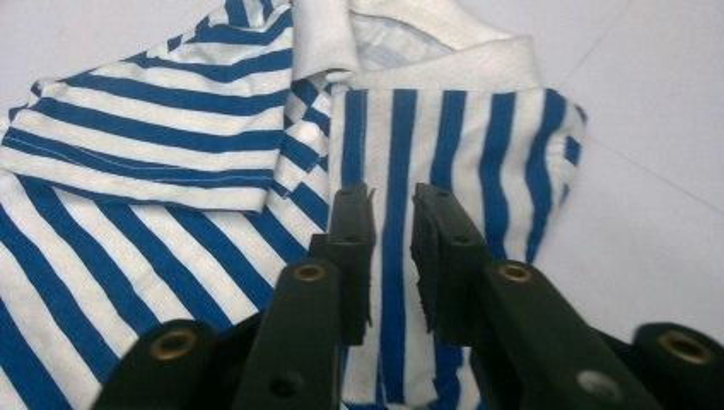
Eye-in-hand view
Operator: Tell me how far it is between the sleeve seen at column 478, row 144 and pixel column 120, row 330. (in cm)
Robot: ~14.8 centimetres.
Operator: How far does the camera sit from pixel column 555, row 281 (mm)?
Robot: ~133 millimetres.
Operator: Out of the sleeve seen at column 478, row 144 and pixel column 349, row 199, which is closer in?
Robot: Pixel column 349, row 199.
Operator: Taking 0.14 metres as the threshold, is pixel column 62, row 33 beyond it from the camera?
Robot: Yes.
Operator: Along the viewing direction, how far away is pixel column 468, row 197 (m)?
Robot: ~0.131 metres.
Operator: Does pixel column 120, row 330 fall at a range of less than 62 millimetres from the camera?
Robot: No.
